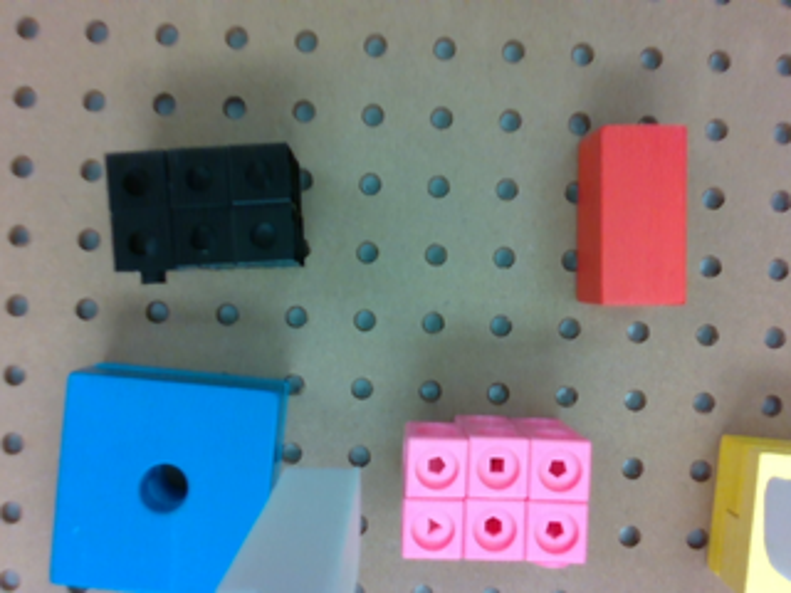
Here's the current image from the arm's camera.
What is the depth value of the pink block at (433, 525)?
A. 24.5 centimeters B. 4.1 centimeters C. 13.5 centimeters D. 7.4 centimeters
A
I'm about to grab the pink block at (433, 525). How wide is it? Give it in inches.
0.7 inches.
